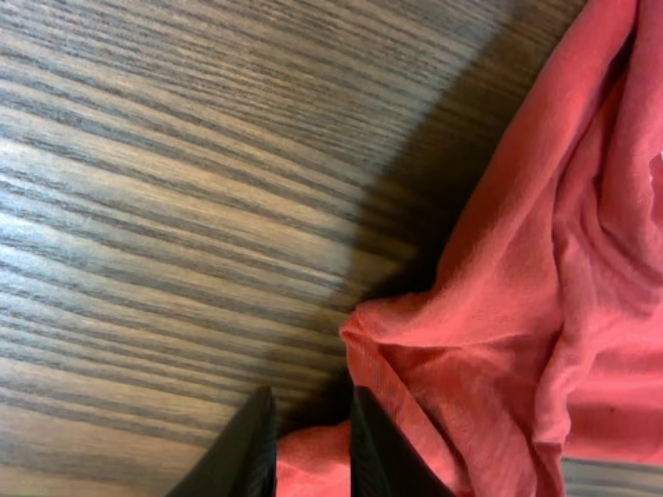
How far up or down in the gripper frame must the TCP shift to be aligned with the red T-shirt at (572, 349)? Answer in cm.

The gripper's vertical error to the red T-shirt at (572, 349), expressed in its own frame, is 2.3 cm down.

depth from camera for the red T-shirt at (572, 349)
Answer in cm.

The scene depth at the red T-shirt is 14.8 cm.

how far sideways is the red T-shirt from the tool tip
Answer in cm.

With respect to the gripper tips, the lateral displacement of the red T-shirt is 8.6 cm to the right.

